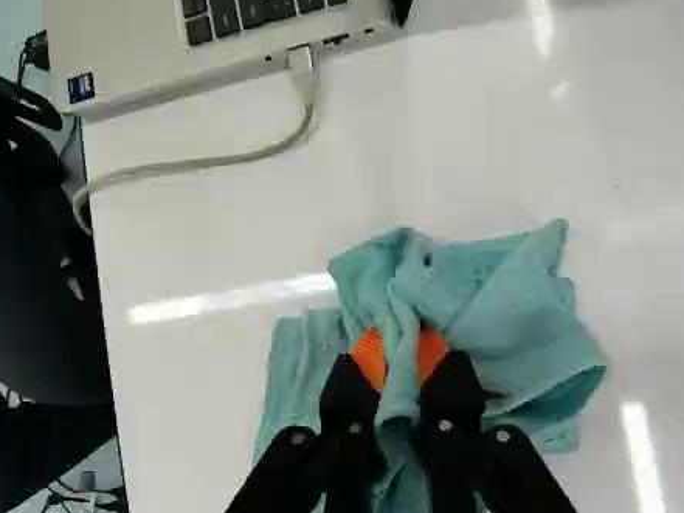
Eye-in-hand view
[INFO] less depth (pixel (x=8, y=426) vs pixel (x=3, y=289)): pixel (x=3, y=289)
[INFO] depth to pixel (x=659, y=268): 0.183 meters
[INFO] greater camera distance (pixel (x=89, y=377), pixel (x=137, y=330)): pixel (x=89, y=377)
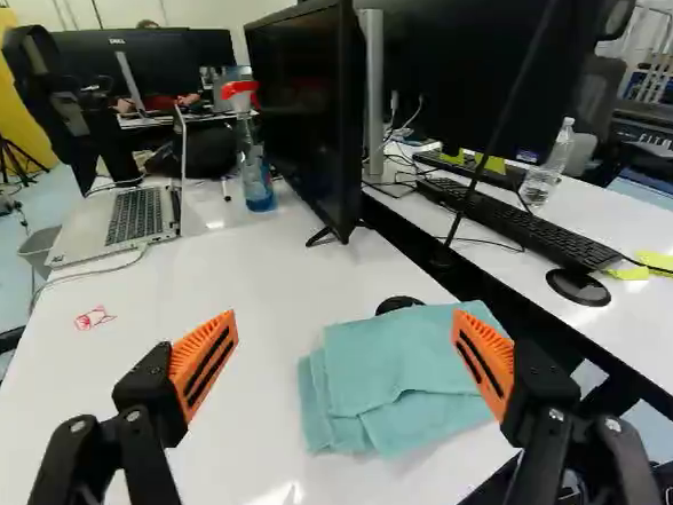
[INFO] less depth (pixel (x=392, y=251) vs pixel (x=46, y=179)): pixel (x=392, y=251)
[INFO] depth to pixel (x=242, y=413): 0.288 meters
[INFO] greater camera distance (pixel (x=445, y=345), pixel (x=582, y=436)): pixel (x=445, y=345)
